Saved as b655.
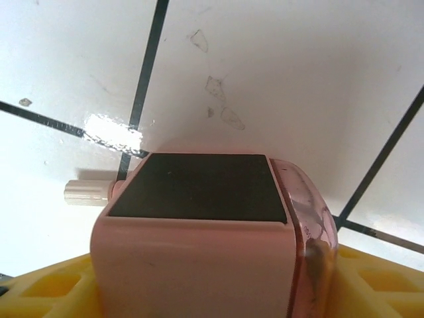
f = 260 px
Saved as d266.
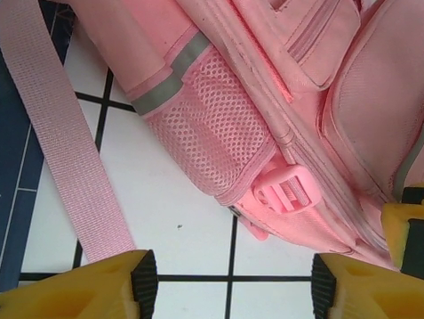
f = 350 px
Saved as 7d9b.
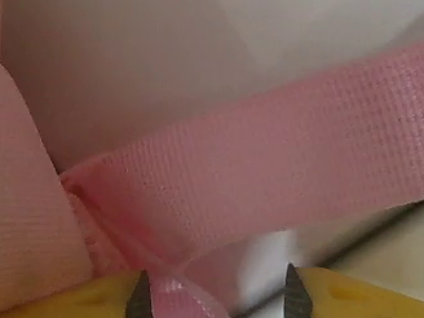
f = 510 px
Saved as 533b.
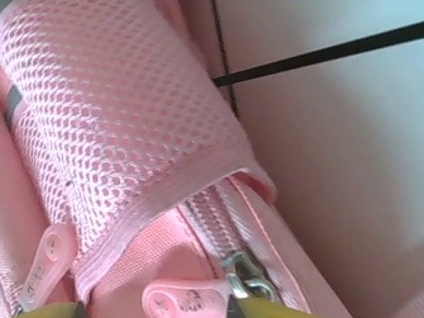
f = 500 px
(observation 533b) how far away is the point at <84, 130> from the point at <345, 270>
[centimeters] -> Approx. 9.6 centimetres.
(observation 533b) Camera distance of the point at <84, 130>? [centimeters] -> Approx. 14.0 centimetres.
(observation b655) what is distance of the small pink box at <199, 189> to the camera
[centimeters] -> Approx. 7.6 centimetres.
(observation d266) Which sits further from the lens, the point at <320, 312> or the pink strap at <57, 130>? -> The pink strap at <57, 130>.
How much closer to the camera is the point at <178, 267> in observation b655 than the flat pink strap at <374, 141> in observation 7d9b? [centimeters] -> 2.5 centimetres.
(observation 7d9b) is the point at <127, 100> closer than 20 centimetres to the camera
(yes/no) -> Yes.
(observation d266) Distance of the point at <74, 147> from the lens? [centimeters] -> Approx. 19.9 centimetres.
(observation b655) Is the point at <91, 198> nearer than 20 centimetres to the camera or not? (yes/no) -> Yes.
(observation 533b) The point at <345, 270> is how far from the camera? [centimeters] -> Approx. 17.1 centimetres.
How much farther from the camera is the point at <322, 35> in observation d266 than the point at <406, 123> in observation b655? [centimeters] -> 11.7 centimetres.
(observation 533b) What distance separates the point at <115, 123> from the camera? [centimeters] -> Approx. 13.7 centimetres.
